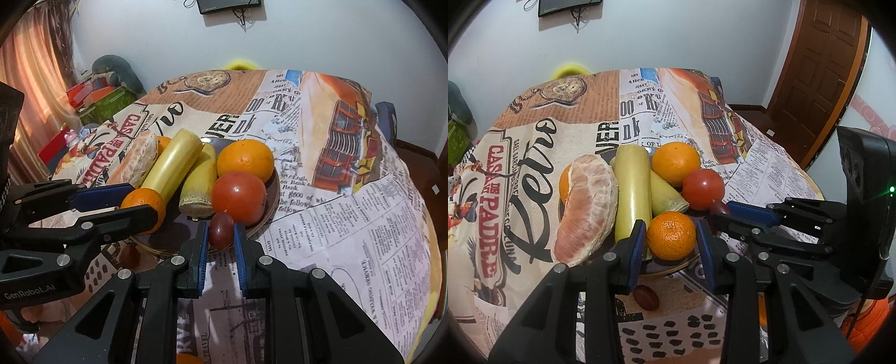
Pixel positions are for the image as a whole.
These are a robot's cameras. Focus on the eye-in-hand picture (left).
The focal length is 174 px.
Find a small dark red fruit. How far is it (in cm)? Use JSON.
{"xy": [221, 229], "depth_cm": 11.7}
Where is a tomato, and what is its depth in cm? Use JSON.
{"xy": [238, 194], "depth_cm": 13.4}
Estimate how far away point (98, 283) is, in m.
0.136
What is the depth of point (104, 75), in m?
1.042
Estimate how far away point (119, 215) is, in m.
0.089
